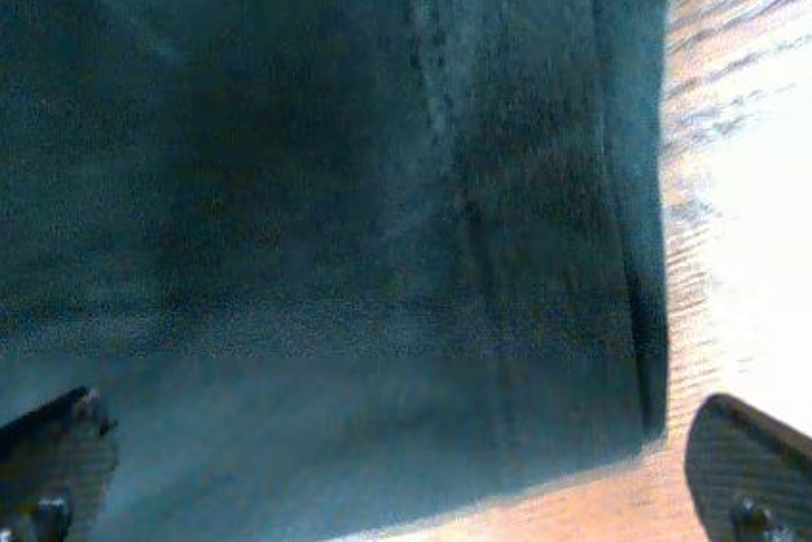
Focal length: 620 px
Looking at this frame, should the TCP go left to align with the cloth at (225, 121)? Yes or no?
=> yes
how far ahead of the gripper tips is the cloth along its axis
In millimetres, please.
=> 29 mm
